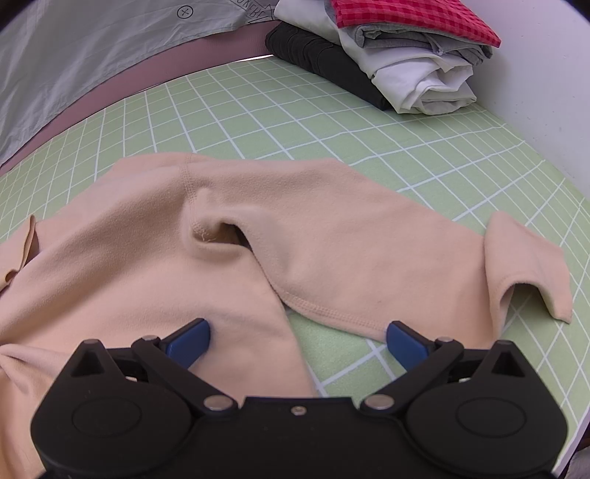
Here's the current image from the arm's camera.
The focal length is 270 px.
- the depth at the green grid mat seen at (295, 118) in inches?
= 11.0
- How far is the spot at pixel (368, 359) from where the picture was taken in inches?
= 5.7
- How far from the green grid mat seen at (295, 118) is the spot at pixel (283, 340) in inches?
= 9.6
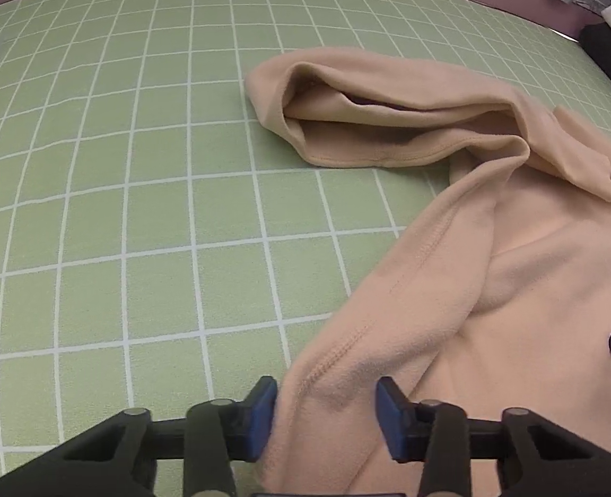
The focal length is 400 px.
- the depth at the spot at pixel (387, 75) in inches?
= 9.2
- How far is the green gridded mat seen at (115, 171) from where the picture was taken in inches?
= 8.6
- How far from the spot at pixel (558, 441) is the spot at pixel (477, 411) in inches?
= 4.3
